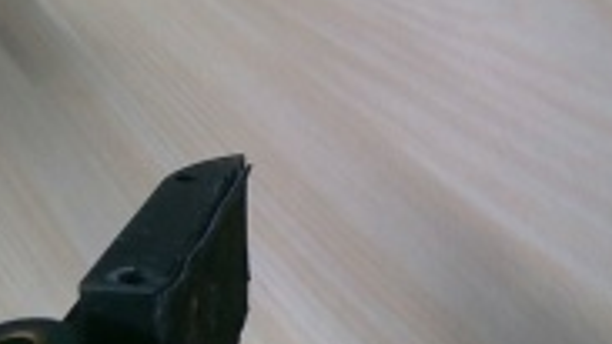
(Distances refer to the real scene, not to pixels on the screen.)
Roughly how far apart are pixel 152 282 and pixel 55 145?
17.9 centimetres

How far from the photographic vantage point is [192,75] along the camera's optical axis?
0.23 metres

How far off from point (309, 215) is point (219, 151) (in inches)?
1.48

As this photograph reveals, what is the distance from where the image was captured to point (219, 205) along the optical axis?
0.285ft

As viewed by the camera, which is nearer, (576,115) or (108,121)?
(576,115)

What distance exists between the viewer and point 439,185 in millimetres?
175

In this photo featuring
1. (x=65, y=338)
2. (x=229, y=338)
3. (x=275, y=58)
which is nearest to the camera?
(x=65, y=338)

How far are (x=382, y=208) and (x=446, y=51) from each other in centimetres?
4.8

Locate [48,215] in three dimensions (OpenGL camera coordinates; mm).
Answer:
(-76, -13, -223)

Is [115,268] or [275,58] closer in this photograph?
[115,268]

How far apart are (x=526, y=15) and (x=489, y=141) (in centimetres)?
3.9

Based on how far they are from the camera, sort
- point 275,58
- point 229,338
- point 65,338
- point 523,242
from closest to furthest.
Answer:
point 65,338
point 229,338
point 523,242
point 275,58

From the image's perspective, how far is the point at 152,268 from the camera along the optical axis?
0.07 m

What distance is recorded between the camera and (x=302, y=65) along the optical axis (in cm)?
21.1

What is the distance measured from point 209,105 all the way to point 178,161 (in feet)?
0.06

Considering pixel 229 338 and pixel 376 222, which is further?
pixel 376 222

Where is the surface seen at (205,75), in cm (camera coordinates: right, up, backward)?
(-3.0, 3.0, -22.5)

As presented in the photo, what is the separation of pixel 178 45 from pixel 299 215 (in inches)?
3.21

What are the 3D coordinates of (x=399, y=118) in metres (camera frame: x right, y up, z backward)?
(0.025, 0.014, -0.189)

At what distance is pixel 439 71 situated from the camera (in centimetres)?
19.1

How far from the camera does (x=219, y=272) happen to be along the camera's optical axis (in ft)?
0.28

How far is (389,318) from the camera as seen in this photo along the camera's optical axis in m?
0.16

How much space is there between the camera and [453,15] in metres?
0.20
